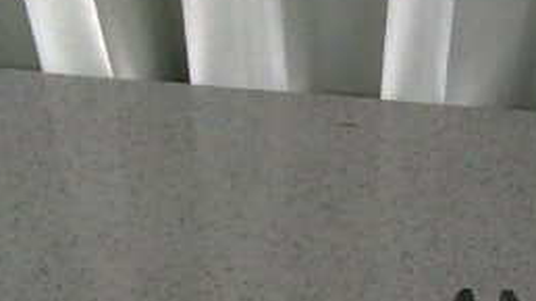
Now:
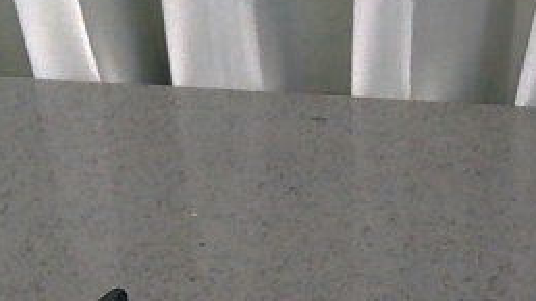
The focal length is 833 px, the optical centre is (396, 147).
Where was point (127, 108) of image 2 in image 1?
[143, 109]
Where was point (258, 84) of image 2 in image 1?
[283, 83]
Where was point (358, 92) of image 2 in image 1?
[388, 95]
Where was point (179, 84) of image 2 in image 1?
[198, 82]
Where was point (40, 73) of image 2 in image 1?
[49, 67]
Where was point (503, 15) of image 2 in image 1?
out of view
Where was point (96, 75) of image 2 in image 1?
[109, 70]
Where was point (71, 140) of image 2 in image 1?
[84, 144]
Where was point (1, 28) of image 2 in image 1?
[6, 17]
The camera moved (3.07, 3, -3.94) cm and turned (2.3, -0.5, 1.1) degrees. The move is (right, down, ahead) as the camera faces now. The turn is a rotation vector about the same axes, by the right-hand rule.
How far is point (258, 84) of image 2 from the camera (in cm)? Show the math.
In image 1: (283, 83)
Lens distortion: small
Without the rotation = (283, 83) rotated by (-2.3, 0.5, -1.1) degrees = (290, 119)
Disparity in y = 119 − 84 = 35 px
Pixels from centre = 119 − 147 = -28 px
Depth = (focal length × move down − pixels from centre × move ahead) / disparity = (833 × 3 − (-28) × (-3.94)) / 35 = (2499 − 110.32) / 35 = 2388.68 / 35 = 68.2 cm
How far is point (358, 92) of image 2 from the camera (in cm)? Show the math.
In image 1: (388, 95)
Lens distortion: small
Without the rotation = (388, 95) rotated by (-2.3, 0.5, -1.1) degrees = (395, 129)
Disparity in x = 395 − 358 = 37 px
Pixels from centre = 395 − 396 = -1 px
Depth = (focal length × move right − pixels from centre × move ahead) / disparity = (833 × 3.07 − (-1) × (-3.94)) / 37 = (2557.31 − 3.94) / 37 = 2553.37 / 37 = 69.0 cm
